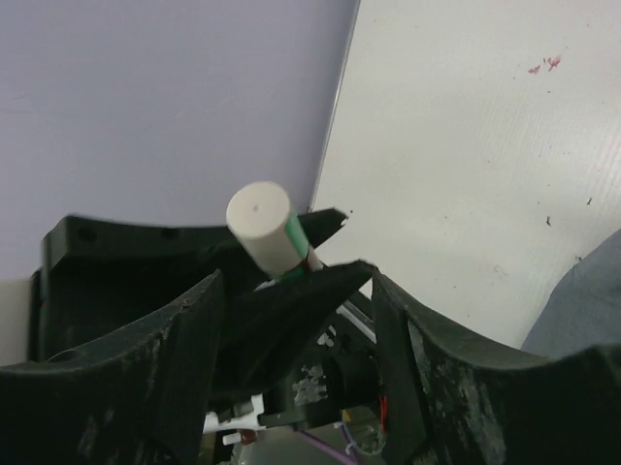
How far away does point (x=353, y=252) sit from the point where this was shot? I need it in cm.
52.5 cm
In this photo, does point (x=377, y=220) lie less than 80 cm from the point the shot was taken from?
Yes
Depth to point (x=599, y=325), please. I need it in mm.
237 mm
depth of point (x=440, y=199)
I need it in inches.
15.7 in
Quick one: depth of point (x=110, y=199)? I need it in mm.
525 mm
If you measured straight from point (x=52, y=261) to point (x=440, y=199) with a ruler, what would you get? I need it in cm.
35.0 cm
